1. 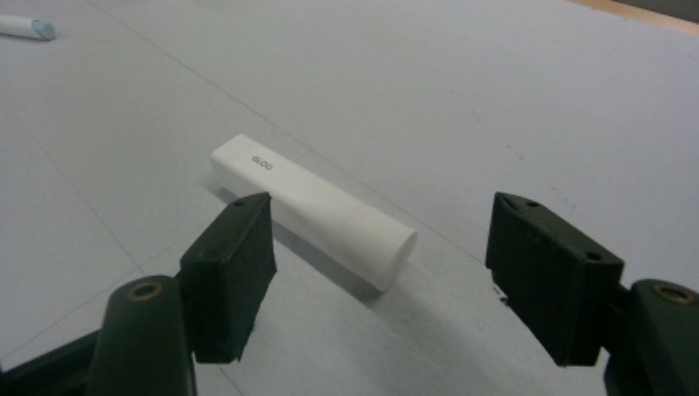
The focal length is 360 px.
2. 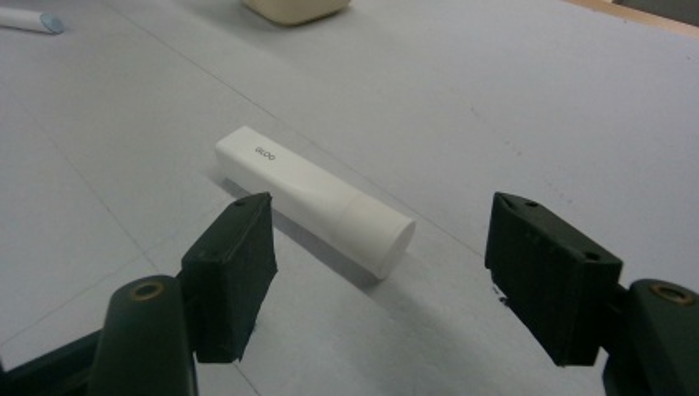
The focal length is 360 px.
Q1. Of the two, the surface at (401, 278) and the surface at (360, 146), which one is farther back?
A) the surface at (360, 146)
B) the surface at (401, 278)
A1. A

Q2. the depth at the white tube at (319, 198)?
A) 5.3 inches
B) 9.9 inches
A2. A

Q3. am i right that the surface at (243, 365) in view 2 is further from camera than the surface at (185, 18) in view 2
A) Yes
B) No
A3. B

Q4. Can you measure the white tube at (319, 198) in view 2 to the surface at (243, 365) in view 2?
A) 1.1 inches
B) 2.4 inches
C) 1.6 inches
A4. B

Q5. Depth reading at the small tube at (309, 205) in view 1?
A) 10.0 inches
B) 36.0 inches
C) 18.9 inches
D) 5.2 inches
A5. D

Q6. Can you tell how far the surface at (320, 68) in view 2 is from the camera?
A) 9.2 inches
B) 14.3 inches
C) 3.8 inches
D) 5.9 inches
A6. A

